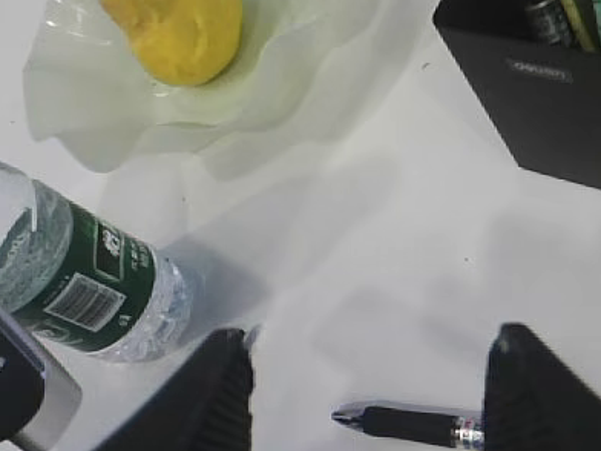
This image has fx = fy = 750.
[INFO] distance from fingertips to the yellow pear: 330 millimeters
